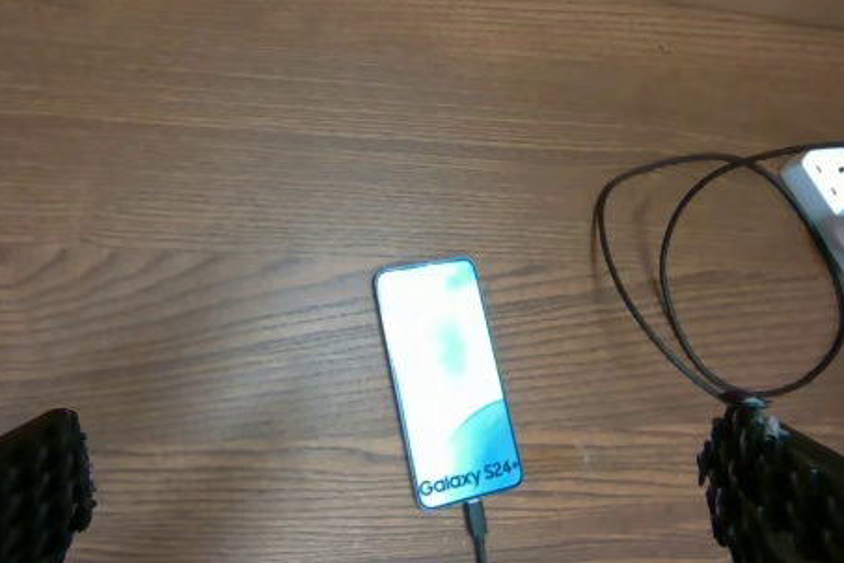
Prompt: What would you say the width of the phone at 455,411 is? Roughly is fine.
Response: 7 cm

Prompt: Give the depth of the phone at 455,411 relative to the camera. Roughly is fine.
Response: 40 cm

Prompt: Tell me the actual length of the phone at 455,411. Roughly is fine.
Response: 16 cm

